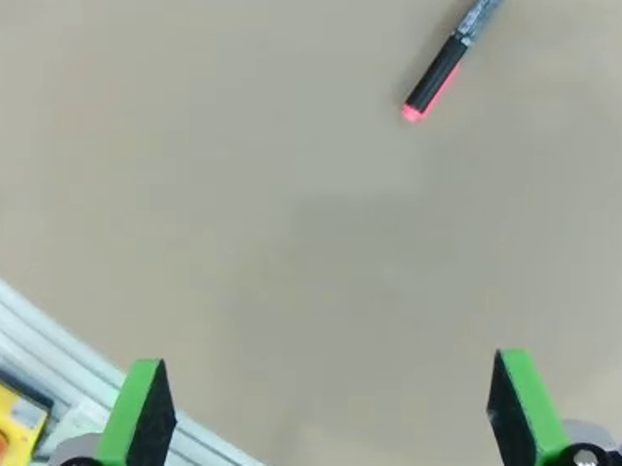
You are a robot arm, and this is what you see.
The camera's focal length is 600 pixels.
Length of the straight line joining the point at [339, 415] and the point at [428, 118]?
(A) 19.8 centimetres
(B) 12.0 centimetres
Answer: A
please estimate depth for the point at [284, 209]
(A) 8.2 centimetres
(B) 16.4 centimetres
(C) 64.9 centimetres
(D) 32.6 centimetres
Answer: D
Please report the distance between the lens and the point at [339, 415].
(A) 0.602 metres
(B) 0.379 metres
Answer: B
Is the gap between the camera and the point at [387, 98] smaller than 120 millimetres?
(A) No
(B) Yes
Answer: A
